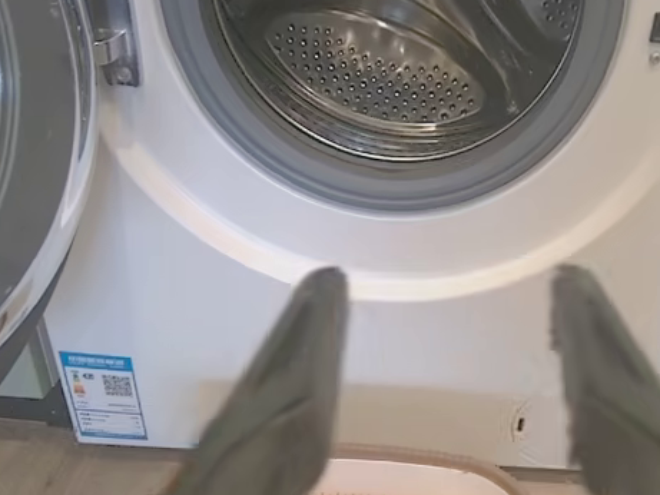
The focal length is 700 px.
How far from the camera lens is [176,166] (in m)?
0.59

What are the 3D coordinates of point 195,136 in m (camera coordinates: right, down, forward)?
(-0.102, -0.087, 0.575)

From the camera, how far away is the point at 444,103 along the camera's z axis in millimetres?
534

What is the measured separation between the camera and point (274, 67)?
1.786 feet

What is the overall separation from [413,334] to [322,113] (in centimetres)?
21.0

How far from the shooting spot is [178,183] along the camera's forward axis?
59.9 cm

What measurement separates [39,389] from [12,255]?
0.38 metres

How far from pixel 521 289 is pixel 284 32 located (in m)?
0.28

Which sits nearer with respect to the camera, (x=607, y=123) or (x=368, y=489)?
(x=607, y=123)

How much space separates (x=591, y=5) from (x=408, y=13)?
0.13 metres

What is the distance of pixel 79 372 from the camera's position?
717 millimetres

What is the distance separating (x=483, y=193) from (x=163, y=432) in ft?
1.31

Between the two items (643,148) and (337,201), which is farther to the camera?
(337,201)

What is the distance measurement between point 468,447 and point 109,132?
433 mm

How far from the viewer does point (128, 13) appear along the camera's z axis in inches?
20.73

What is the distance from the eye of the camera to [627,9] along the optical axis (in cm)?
46.5

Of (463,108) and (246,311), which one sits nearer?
(463,108)

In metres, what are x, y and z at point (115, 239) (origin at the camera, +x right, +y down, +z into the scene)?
(-0.172, -0.008, 0.625)

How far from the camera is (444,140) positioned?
0.55 metres

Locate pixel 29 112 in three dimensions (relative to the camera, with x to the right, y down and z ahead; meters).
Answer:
(-0.164, -0.076, 0.425)

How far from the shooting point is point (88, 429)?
0.76m
